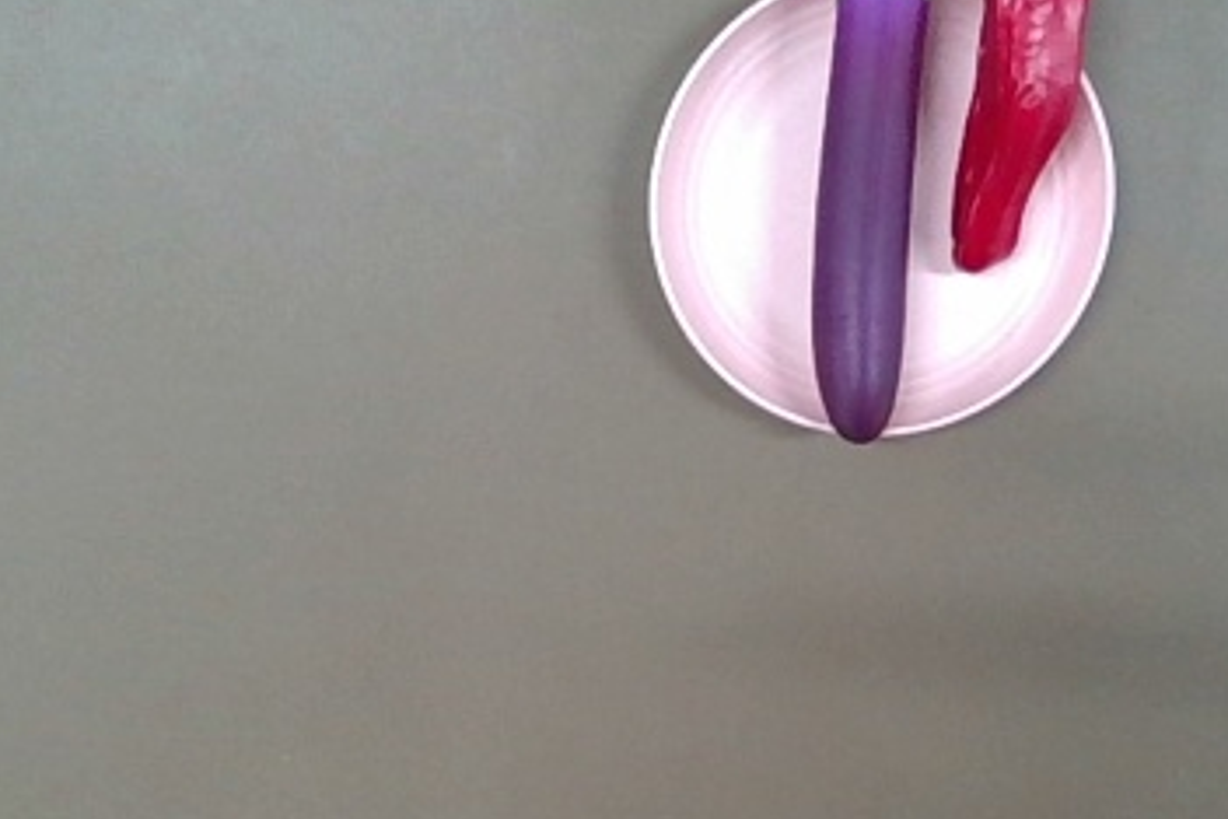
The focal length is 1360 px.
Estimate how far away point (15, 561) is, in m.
0.654
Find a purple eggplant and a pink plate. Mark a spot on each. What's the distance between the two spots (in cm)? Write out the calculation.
Purple eggplant: pixel (865, 169), depth ≈ 54.5 cm
Pink plate: pixel (736, 162), depth ≈ 59.0 cm
Offset across the image ≈ 5.1 cm
Depth offset = 59.0 - 54.5 = 4.5 cm
Total distance = sqrt(offset across the image^2 + depth offset^2) = sqrt(5.1^2 + 4.5^2) = 6.8 cm
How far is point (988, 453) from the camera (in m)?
0.631
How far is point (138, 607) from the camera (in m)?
0.658
